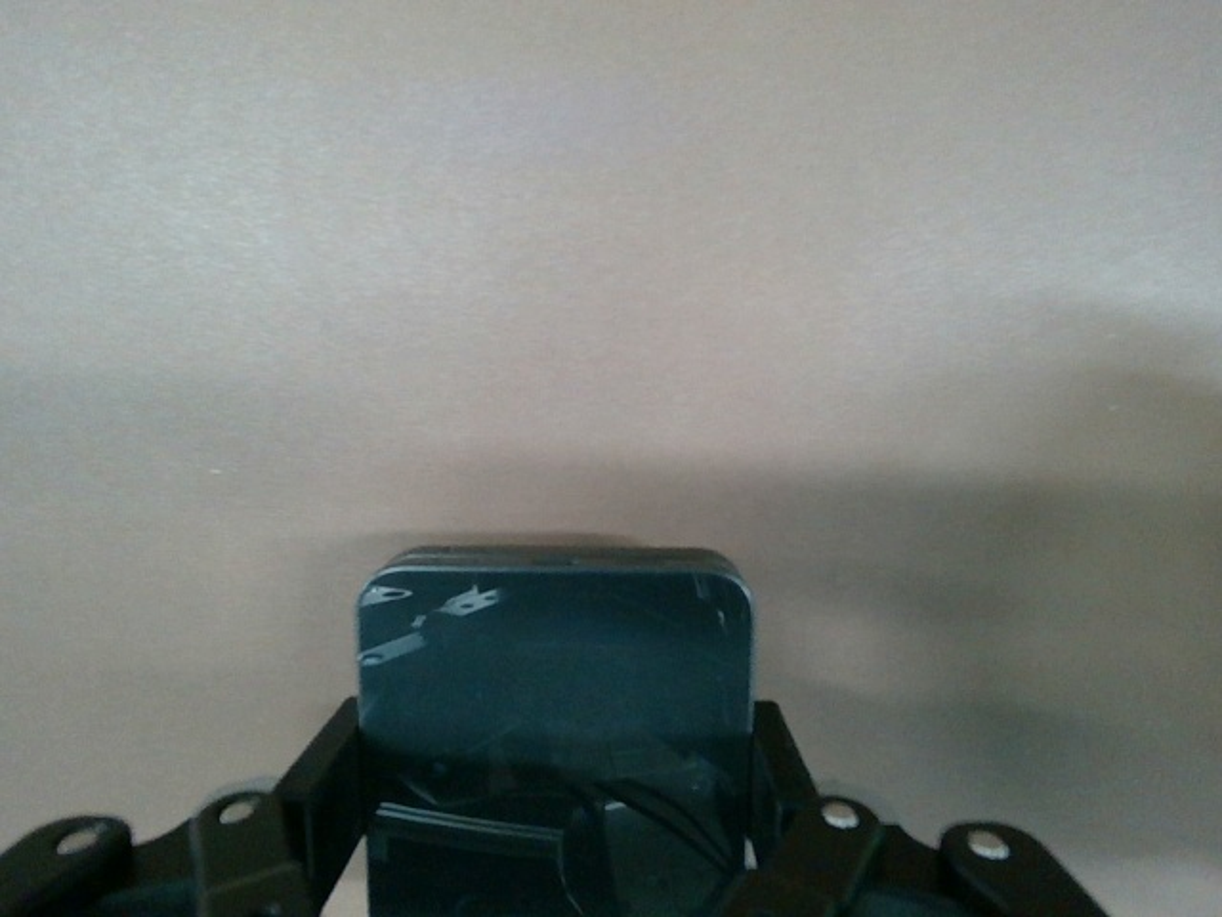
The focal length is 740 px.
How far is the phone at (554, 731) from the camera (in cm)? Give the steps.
Actual size ~ 7.3 cm
Opposite edges: (361, 731), (751, 731)
Size in pixels = 751 - 361 = 390 px
Distance = focal length * actual size / size in pixels = 740 * 7.3 / 390 = 13.9 cm
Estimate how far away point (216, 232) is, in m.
0.158
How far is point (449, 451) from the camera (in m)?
0.166
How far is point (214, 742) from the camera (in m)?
0.172
